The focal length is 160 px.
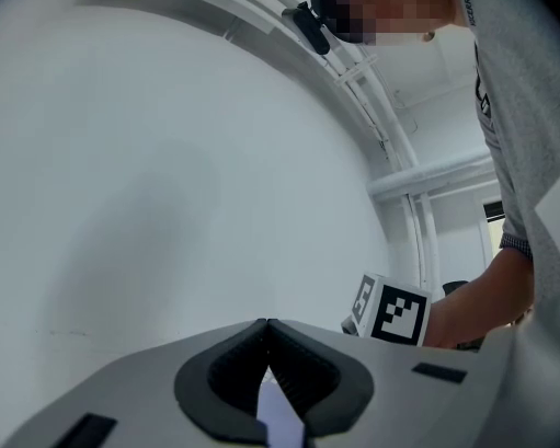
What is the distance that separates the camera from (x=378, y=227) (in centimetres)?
146.4

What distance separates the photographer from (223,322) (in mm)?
381

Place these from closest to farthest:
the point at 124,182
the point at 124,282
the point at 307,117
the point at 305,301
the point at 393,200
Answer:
the point at 124,282 → the point at 124,182 → the point at 305,301 → the point at 307,117 → the point at 393,200

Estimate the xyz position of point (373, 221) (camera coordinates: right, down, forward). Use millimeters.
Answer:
(813, -29, 1369)

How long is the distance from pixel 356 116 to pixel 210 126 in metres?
1.563

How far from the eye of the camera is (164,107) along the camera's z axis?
0.394 metres

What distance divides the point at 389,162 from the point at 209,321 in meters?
1.948

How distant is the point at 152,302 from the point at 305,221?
24.14 inches

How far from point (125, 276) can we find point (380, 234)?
178.0 cm

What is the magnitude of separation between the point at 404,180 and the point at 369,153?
549 millimetres

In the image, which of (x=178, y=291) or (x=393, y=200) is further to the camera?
(x=393, y=200)

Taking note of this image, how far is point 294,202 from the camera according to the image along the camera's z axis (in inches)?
27.36

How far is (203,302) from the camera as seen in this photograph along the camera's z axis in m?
0.361

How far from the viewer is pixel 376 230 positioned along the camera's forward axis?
1.393 meters

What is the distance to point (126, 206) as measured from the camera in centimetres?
28.6

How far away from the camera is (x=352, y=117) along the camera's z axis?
4.863ft

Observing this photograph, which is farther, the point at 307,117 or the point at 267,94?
the point at 307,117

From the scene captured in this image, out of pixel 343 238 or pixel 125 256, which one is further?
pixel 343 238

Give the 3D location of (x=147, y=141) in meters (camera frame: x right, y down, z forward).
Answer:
(-0.349, -0.232, 0.345)

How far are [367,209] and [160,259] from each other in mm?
1442

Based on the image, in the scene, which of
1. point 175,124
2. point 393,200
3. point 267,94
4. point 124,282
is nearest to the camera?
point 124,282

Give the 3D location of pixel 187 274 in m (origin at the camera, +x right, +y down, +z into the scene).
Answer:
(-0.224, 0.121, 0.354)

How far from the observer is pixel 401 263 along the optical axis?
5.234ft
